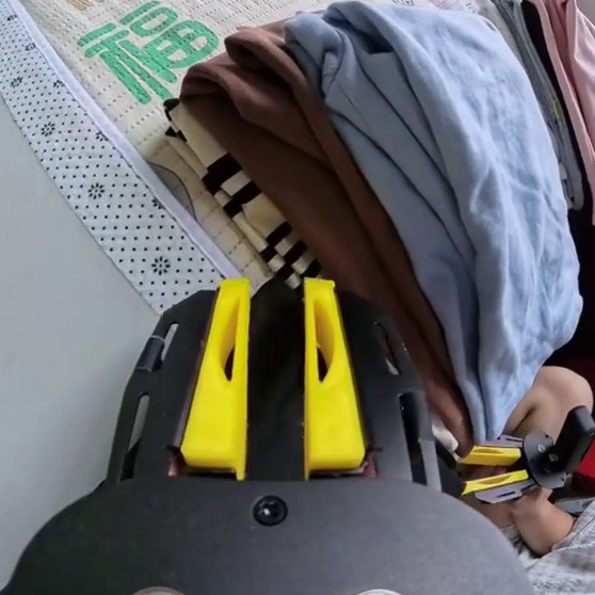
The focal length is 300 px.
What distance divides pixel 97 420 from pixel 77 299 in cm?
7.6

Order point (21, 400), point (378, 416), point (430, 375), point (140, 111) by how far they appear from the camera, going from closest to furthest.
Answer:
point (378, 416)
point (21, 400)
point (140, 111)
point (430, 375)

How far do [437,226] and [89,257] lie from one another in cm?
23.4

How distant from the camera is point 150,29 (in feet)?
0.56

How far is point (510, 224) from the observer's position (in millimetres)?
204

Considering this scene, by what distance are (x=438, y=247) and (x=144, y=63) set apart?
10.67 inches

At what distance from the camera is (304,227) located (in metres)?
0.20

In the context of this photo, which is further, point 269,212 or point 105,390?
point 269,212

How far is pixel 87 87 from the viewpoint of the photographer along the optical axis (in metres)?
0.15

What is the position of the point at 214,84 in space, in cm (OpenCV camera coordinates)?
(-5.0, -13.2, 15.3)

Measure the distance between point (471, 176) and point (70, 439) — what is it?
306 mm

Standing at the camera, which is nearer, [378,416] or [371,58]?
[378,416]

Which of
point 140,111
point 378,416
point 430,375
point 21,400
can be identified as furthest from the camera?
point 430,375

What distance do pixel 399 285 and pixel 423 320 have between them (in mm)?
37

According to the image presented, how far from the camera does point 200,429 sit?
67 millimetres

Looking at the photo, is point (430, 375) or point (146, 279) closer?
point (146, 279)

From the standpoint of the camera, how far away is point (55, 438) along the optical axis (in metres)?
0.14

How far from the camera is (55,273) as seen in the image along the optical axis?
147 mm

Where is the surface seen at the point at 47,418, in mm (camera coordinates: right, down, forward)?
(-154, 79, 137)

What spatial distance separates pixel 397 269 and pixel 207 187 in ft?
0.48

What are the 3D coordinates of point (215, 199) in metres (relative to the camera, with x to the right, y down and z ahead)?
(-0.055, -0.065, 0.189)

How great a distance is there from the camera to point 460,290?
21.5 cm

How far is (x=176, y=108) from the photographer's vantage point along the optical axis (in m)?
0.16
